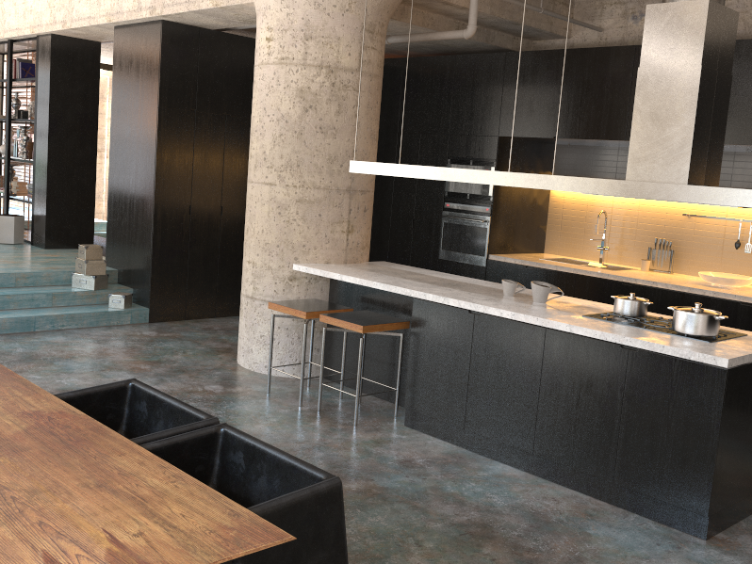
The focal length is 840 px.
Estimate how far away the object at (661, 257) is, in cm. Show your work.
Edges: (660, 238), (660, 271)
Physical size ≈ 33.0 cm
Size in pixels = 271 - 238 = 33 px
Distance = focal length · physical size / size in pixels = 840 · 33.0 / 33 = 840.0 cm
